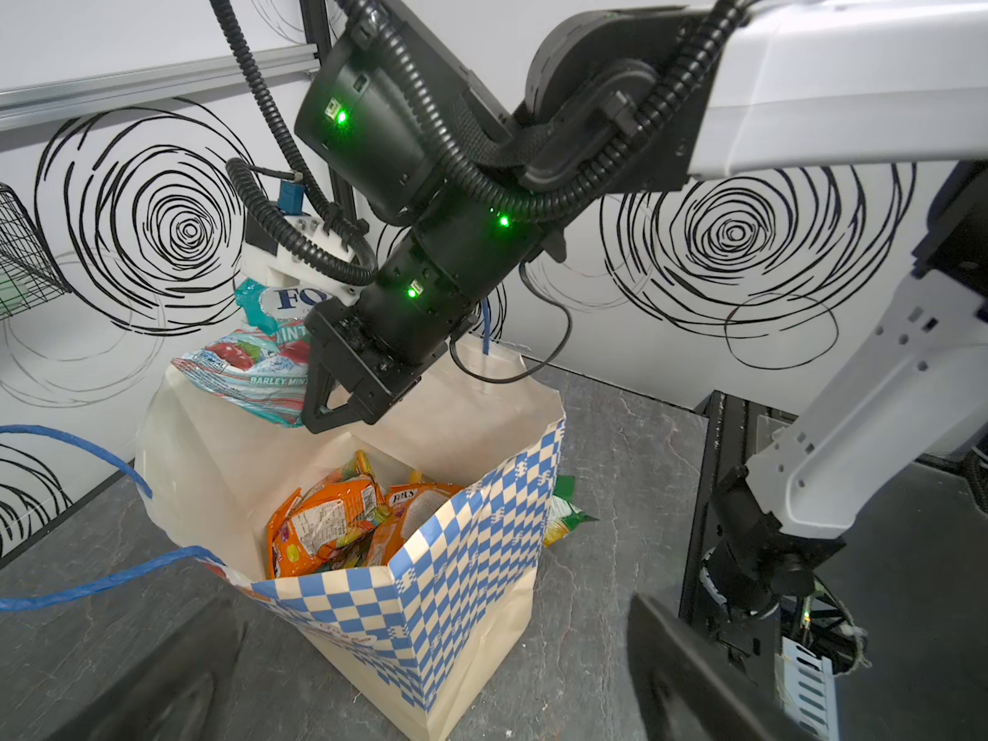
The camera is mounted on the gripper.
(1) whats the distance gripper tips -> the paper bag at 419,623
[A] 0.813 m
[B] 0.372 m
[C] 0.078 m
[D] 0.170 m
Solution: D
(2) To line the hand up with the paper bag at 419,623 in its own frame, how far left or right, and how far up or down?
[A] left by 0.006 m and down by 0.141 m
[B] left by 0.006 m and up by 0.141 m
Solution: A
